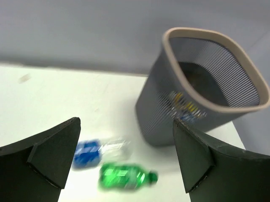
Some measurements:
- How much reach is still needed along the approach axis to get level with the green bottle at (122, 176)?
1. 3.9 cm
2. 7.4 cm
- 1
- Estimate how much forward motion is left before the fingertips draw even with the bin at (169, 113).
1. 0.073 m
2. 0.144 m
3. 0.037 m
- 2
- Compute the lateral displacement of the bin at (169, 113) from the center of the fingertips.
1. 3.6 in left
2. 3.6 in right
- 2
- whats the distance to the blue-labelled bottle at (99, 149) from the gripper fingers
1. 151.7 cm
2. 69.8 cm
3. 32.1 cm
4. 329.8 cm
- 3
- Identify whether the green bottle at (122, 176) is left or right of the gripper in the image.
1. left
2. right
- 1
